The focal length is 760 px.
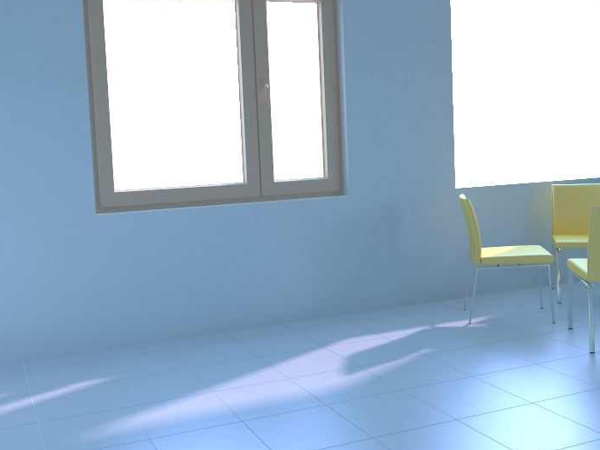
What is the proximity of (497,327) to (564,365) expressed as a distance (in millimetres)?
722

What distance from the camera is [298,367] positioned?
3.57 meters

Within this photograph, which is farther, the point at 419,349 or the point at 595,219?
the point at 419,349

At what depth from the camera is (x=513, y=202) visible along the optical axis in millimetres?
5015

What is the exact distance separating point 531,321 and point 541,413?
56.4 inches

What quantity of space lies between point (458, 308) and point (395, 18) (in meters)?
1.80

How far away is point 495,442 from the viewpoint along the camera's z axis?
261cm

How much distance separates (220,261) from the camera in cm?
425

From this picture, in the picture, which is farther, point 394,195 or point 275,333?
point 394,195

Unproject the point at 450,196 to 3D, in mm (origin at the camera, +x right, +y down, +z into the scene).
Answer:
(955, -180, 4817)

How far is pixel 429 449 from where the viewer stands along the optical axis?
258cm

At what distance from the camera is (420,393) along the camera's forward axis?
3.13 m

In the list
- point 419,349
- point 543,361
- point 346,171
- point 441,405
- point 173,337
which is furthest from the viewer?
point 346,171

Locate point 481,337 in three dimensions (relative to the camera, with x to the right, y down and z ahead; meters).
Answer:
(0.94, 0.58, 3.96)

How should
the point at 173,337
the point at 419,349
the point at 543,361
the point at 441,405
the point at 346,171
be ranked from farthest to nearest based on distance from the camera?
the point at 346,171, the point at 173,337, the point at 419,349, the point at 543,361, the point at 441,405

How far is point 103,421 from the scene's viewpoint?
298 cm

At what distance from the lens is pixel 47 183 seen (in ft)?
12.6

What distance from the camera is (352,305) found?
460 centimetres

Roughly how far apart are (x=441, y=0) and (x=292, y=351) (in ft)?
7.79

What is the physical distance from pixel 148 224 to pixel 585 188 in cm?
282

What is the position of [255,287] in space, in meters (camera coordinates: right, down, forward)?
(-0.26, 0.36, 4.34)

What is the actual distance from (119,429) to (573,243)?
9.68 ft

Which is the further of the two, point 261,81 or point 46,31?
point 261,81
